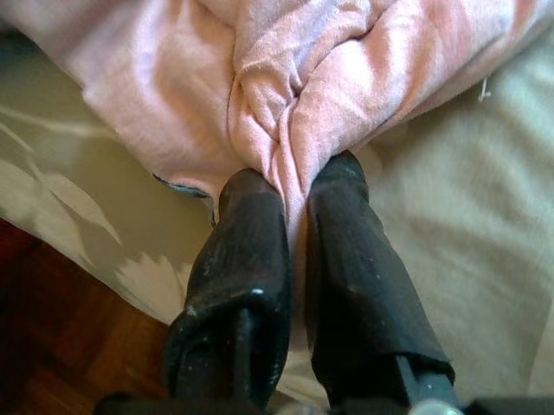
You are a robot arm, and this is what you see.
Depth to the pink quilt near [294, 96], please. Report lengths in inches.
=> 3.4 in.
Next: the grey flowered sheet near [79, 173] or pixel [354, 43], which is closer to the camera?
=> Pixel [354, 43].
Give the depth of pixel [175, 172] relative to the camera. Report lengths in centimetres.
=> 10.4 cm.
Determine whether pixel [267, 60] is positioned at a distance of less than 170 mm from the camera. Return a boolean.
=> True
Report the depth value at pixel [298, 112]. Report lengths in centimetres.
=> 8.2 cm.
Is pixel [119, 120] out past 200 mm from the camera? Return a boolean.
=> False
